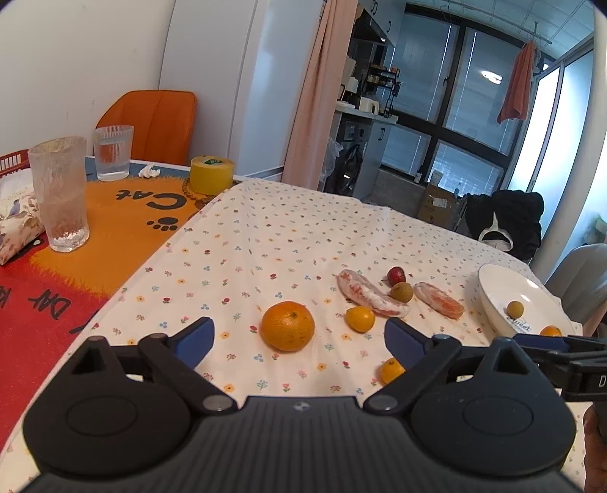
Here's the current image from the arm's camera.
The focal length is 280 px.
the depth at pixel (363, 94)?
approx. 99.2 inches
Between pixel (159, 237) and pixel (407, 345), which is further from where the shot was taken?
pixel (159, 237)
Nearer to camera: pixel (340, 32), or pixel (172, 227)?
pixel (172, 227)
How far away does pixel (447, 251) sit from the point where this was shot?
approx. 18.6 inches
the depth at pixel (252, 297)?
approx. 10.3 inches
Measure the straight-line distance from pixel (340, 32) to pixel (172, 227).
approx. 47.7 inches
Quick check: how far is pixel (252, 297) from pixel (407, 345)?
approx. 7.0 inches
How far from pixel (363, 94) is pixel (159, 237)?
approx. 111.8 inches
